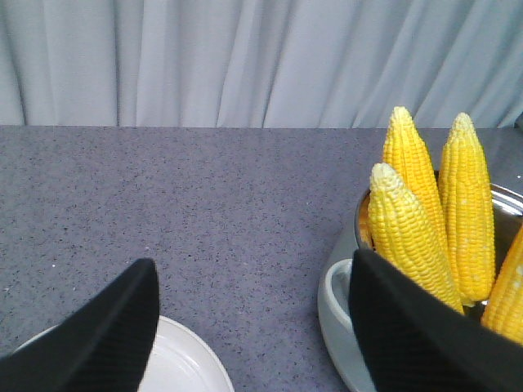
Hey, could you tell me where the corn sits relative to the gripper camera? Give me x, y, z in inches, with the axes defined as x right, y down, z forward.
7.8, 0.1, 15.3

